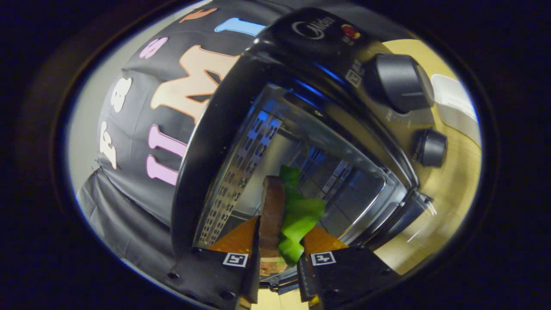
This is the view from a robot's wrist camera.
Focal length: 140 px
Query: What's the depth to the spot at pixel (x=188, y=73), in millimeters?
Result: Maybe 361 millimeters.
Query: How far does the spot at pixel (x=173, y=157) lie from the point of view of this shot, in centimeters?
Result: The camera is 46.8 centimeters from the spot at pixel (x=173, y=157).
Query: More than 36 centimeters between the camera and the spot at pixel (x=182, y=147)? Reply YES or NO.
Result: YES.
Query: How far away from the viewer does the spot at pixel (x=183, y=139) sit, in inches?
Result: Depth: 17.8 inches.
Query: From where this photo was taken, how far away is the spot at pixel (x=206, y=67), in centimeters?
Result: It's roughly 37.4 centimeters from the lens.
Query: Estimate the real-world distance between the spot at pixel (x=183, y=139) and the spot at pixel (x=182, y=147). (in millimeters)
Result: Around 36 millimeters, point to point.
